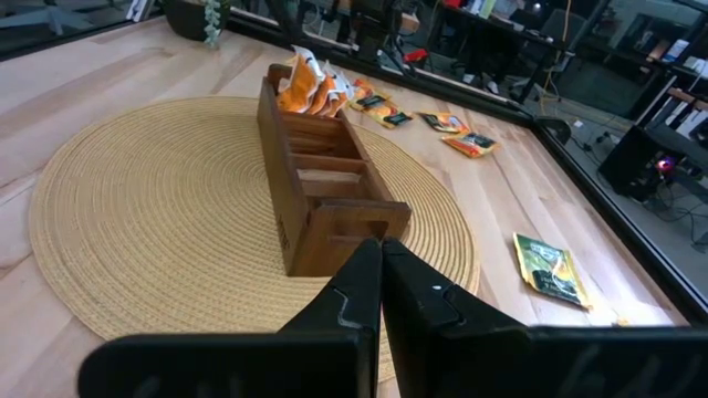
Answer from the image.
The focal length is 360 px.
Please report the distance between the lens and the spot at pixel (284, 50). Measure in mm. 668 mm
Which of the spot at pixel (42, 126) and the spot at pixel (120, 287) is at the front, depth-wise? the spot at pixel (120, 287)
I need to know which is nearer the camera, the spot at pixel (189, 211) or the spot at pixel (32, 25). the spot at pixel (189, 211)
Using depth, how far is the spot at pixel (120, 287) from the spot at pixel (42, 126) (mm)? 192 mm
Which would the camera see as farther away: the spot at pixel (287, 117) or the spot at pixel (441, 121)? the spot at pixel (441, 121)
Please determine how far apart the spot at pixel (287, 117) and the spot at pixel (284, 50) are. Measure in mm. 400 mm
